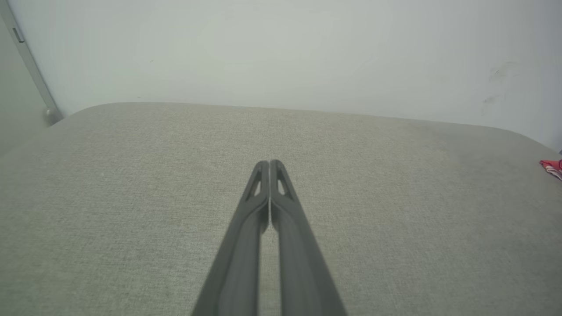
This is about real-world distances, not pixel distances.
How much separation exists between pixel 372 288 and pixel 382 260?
2.9cm

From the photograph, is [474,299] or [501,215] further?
[501,215]

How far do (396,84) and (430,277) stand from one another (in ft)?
1.961

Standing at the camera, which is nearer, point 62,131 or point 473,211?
point 473,211

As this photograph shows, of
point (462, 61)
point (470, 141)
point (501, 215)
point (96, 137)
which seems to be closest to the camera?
point (501, 215)

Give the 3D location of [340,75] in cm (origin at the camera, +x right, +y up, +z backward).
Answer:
(17.6, 22.0, -62.8)

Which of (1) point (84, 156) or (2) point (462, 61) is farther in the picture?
(2) point (462, 61)

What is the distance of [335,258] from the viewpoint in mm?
201

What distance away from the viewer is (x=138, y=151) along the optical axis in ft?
0.989

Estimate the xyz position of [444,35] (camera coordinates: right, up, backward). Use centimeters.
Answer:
(45.6, 31.9, -57.6)

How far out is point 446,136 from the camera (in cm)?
42.7

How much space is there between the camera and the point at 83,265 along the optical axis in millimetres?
174

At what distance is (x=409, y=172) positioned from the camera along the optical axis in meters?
0.309

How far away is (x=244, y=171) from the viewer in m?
0.281

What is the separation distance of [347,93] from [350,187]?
1.512 feet

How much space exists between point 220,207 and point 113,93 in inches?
25.55

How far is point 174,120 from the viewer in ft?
1.284

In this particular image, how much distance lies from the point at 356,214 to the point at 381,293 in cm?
7.9

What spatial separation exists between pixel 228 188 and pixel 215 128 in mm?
152

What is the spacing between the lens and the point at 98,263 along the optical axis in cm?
17.7

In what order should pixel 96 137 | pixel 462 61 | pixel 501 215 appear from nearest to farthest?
pixel 501 215
pixel 96 137
pixel 462 61

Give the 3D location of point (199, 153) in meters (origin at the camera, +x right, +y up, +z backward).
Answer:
(-0.115, -0.004, -0.306)

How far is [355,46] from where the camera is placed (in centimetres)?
58.6
